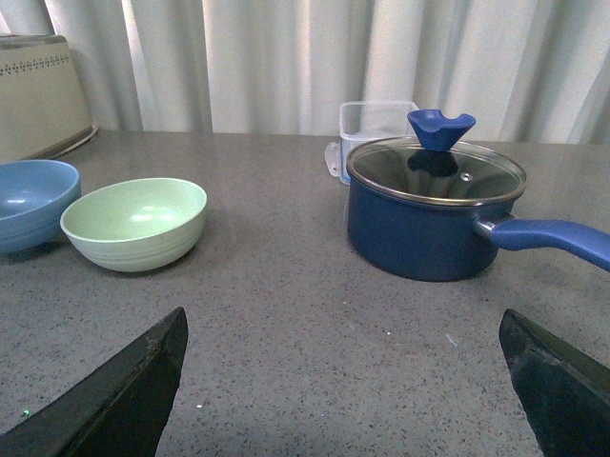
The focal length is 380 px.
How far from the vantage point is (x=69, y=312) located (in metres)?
0.328

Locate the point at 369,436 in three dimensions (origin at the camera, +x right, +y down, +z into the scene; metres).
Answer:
(0.039, 0.126, 0.233)

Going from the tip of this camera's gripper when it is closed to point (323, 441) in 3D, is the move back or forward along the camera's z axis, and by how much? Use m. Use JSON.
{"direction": "forward", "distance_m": 0.130}

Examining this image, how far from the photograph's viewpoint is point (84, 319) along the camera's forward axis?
1.053 ft

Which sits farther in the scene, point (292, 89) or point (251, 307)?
point (292, 89)

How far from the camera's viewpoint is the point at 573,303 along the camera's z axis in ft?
1.116

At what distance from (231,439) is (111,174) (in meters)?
0.504

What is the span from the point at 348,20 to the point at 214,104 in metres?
0.300

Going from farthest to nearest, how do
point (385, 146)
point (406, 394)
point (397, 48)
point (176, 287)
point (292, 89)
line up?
point (292, 89) → point (397, 48) → point (385, 146) → point (176, 287) → point (406, 394)

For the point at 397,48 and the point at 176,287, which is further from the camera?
the point at 397,48

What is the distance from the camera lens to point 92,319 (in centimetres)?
32.1

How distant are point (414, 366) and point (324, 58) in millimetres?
596

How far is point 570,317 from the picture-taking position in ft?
1.065

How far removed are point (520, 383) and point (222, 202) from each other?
46.3 cm

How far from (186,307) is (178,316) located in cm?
25.6

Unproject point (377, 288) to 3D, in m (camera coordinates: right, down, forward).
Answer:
(0.068, 0.052, 0.359)

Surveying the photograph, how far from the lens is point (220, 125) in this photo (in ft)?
2.586

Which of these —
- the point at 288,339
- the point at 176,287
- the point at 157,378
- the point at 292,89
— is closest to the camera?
the point at 157,378

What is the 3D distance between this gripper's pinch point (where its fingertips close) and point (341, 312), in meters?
0.234

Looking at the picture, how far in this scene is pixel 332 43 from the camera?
683 mm

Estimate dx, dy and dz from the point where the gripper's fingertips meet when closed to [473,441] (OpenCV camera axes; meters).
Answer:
(0.095, 0.105, 0.130)

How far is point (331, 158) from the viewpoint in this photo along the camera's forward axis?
647 millimetres

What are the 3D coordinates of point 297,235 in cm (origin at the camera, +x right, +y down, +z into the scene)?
(-0.9, 0.3, 44.0)

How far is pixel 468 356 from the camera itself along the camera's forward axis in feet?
0.942

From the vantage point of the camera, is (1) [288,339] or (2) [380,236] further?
(2) [380,236]

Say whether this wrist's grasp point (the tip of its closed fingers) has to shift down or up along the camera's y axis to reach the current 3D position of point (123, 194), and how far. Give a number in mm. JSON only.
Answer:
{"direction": "up", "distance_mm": 66}

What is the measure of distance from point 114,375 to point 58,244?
1.386 feet
